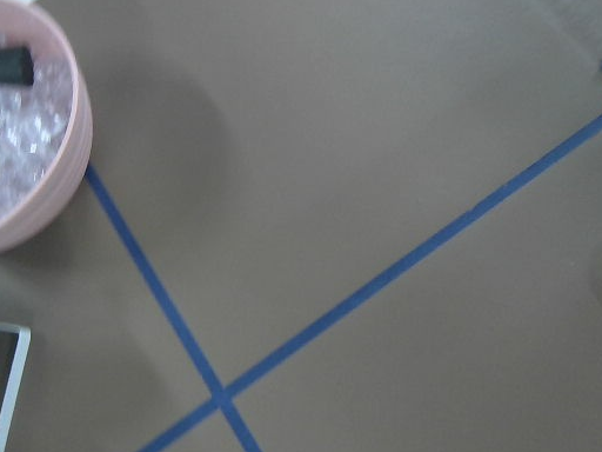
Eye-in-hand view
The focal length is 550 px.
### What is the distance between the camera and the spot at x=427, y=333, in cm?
42.1 cm

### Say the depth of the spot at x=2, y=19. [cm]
43.4 cm

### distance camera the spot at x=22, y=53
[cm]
42.7 cm

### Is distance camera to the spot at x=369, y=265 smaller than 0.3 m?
No

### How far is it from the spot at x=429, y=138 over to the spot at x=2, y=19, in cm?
36.5 cm

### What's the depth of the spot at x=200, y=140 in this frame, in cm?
49.1 cm

